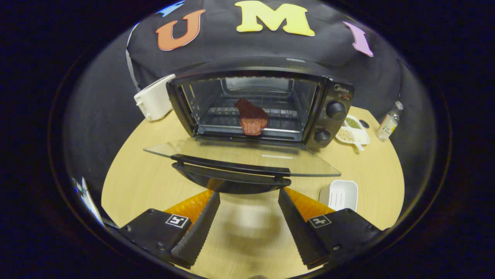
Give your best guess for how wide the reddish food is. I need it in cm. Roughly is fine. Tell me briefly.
Measured across, the reddish food comes to 6 cm.

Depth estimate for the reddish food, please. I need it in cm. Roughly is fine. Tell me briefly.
The estimated depth of the reddish food from the camera is 28 cm.

